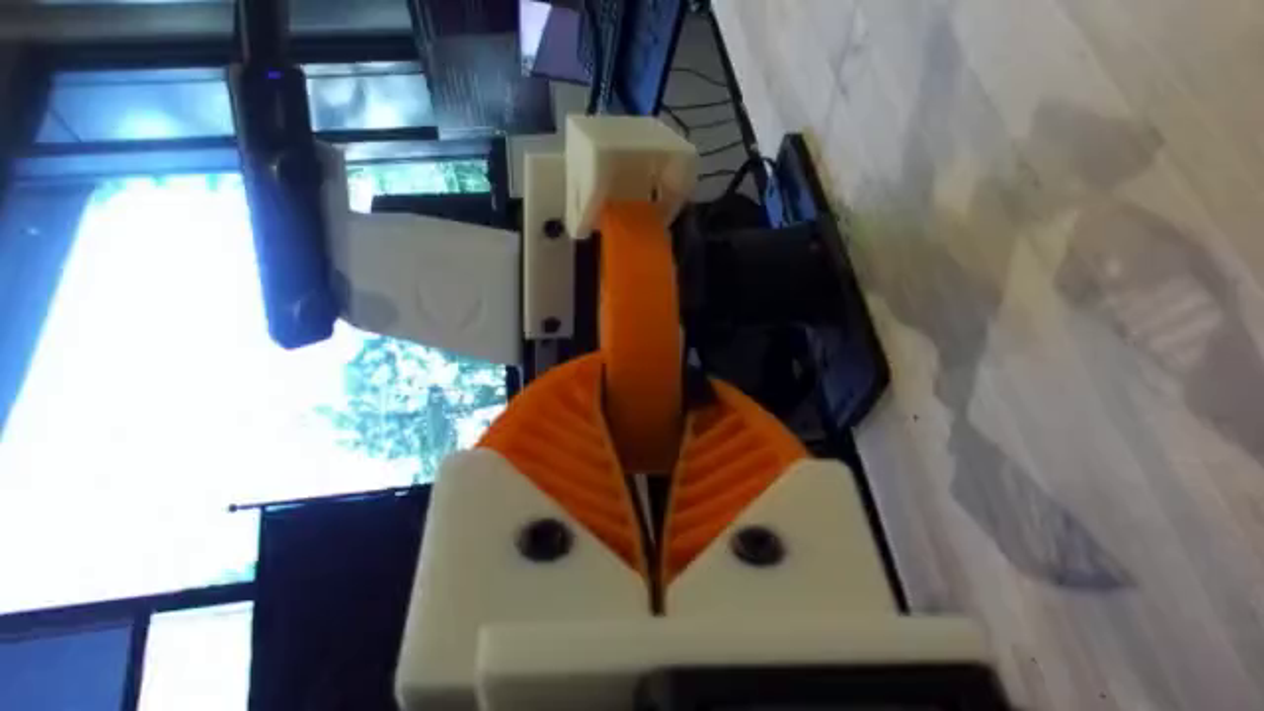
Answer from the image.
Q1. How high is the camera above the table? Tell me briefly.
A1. The lens's height over the table is 7.6 inches.

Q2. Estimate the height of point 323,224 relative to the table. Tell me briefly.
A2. Point 323,224 is 11.1 inches above the table.

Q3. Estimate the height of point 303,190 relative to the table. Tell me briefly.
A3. Relative to the table, the height of point 303,190 is 11.3 inches.

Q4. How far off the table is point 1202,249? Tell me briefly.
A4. Measured up from the table, point 1202,249 is at 0.0 inches.

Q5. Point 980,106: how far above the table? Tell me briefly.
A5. Relative to the table, the height of point 980,106 is 0.0 inches.

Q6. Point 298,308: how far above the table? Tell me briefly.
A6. Relative to the table, the height of point 298,308 is 11.7 inches.

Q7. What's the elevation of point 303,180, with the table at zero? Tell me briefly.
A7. Measured up from the table, point 303,180 is at 11.2 inches.

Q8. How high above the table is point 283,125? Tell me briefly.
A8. Point 283,125 is 11.4 inches above the table.

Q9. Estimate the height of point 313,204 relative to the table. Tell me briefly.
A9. Relative to the table, the height of point 313,204 is 11.2 inches.

